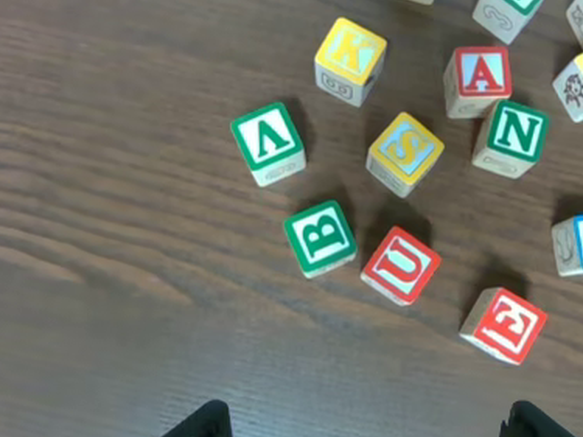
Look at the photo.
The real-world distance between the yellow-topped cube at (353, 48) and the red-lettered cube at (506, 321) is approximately 6 inches.
